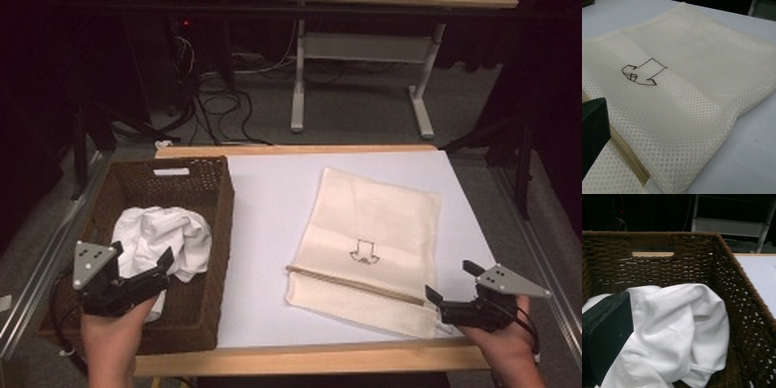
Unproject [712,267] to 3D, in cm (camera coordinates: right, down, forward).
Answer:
(7.3, -5.1, 37.3)

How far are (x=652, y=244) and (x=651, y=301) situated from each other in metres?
0.151

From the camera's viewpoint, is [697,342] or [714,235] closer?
[697,342]

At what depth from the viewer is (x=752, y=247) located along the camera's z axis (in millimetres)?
1957

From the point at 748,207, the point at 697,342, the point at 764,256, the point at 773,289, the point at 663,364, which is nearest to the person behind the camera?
the point at 663,364

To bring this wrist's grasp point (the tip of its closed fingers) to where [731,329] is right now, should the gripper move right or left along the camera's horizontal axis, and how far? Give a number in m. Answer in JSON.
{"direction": "right", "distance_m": 0.070}

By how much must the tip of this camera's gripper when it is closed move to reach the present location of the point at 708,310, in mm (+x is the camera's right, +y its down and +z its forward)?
(21, 20, 126)

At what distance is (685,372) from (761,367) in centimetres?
9.1

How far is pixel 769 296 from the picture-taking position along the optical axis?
397 millimetres

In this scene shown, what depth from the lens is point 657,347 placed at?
0.698ft

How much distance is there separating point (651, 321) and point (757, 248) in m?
1.859

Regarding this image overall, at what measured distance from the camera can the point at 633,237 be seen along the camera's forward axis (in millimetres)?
329

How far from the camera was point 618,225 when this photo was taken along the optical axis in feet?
5.782

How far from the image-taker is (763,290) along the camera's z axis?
1.350ft

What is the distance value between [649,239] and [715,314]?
0.192 meters

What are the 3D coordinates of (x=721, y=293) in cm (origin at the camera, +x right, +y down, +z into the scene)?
(8.2, 0.4, 33.4)

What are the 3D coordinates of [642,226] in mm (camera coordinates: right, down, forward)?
(-377, -667, 1857)

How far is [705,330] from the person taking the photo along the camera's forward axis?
0.246 m

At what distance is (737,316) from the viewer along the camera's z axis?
10.46 inches

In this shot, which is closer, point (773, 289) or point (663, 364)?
point (663, 364)

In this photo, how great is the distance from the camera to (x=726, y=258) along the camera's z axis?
300mm

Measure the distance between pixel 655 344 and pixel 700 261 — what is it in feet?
0.724

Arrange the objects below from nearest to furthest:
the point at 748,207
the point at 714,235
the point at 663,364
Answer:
the point at 663,364, the point at 714,235, the point at 748,207

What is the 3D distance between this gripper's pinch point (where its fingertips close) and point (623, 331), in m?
0.054

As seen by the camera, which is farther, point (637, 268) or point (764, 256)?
point (764, 256)

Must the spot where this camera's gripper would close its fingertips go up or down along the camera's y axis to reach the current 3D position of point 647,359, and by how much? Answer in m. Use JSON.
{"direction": "down", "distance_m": 0.072}

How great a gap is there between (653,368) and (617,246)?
0.234 meters
